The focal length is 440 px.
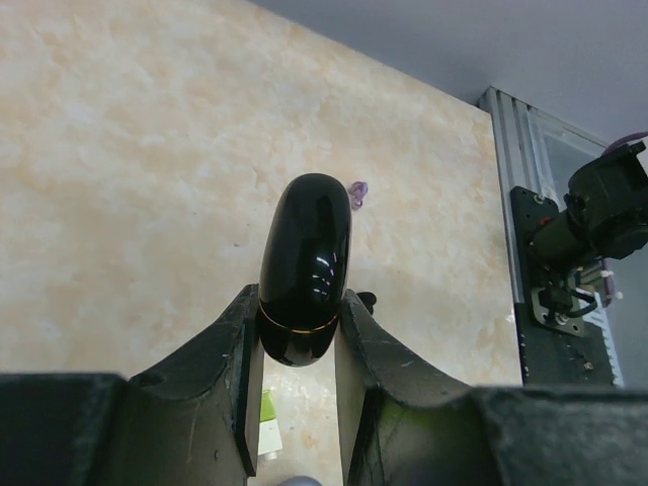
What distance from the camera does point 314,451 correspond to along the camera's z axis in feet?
1.059

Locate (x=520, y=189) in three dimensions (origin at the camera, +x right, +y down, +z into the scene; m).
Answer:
(0.255, -0.069, 0.583)

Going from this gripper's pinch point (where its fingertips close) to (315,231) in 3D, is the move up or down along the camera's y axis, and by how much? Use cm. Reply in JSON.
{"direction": "up", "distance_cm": 2.2}

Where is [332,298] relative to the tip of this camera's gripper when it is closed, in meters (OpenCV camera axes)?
(0.011, -0.005, -0.032)

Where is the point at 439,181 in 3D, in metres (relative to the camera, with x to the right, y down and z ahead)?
(0.141, -0.075, 0.544)

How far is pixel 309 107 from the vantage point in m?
0.520

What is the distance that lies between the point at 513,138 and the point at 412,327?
393mm

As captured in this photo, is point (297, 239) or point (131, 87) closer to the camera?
point (297, 239)

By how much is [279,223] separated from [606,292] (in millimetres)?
560

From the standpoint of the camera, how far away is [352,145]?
51.5 cm

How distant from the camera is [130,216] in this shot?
0.358m

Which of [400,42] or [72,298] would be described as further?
[400,42]

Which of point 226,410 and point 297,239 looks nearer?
point 226,410

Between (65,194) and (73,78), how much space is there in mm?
139

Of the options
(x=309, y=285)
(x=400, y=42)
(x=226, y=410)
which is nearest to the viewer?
(x=226, y=410)

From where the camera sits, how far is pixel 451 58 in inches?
26.94

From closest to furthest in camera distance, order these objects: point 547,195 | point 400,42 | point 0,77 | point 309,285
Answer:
point 309,285 < point 0,77 < point 547,195 < point 400,42

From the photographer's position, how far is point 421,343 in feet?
1.346

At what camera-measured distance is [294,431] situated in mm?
324

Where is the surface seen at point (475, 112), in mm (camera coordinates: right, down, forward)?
(224, -193, 663)

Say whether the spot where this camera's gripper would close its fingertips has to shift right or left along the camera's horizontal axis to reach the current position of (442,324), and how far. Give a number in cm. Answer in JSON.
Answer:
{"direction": "right", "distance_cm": 12.4}

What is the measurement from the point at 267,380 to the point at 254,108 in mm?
297

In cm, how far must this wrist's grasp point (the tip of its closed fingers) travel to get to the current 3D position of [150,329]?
21.3

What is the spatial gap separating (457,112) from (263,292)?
0.599m

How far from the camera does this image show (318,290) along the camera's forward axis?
114mm

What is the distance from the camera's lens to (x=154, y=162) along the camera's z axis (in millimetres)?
395

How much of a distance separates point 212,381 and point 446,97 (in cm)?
65.6
